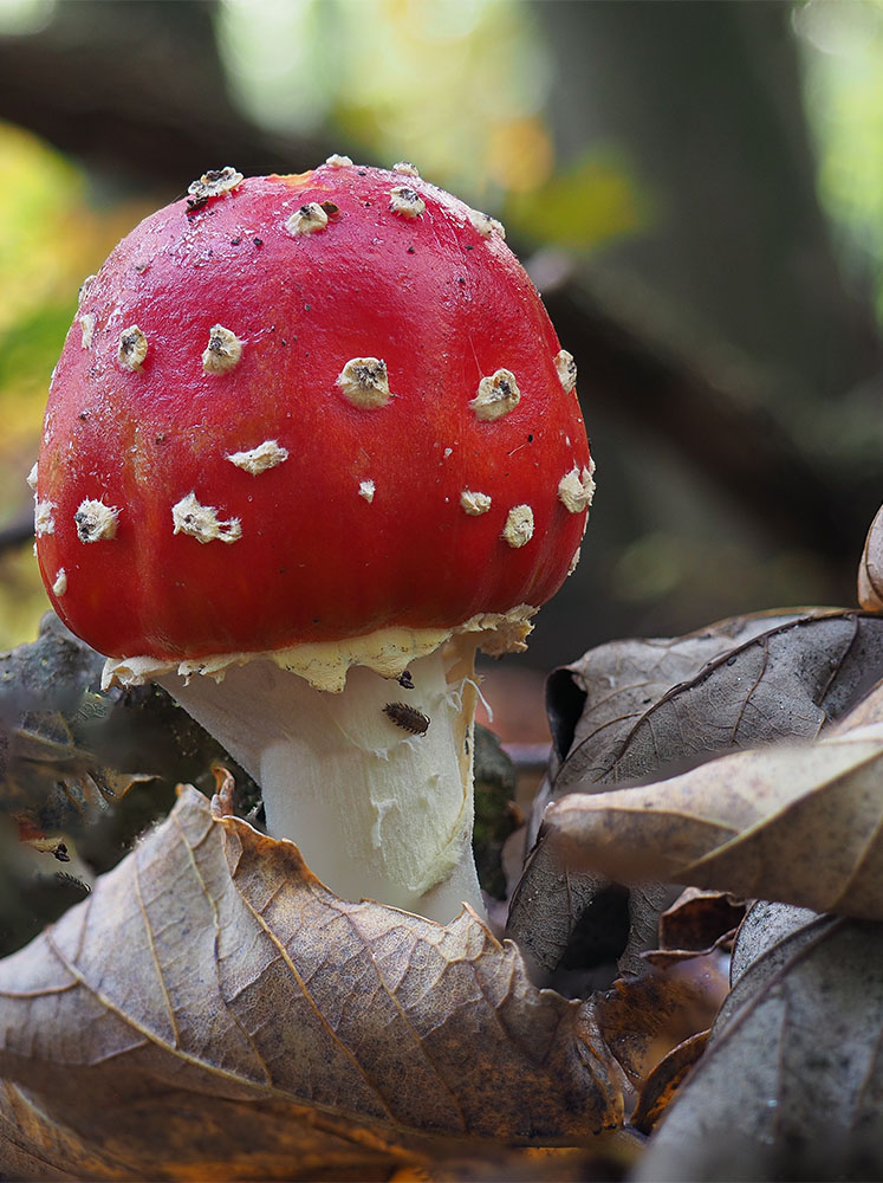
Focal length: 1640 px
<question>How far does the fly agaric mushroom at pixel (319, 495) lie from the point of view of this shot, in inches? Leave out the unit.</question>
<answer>7</answer>
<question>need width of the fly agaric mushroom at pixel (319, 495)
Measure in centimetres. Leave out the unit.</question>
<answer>6</answer>
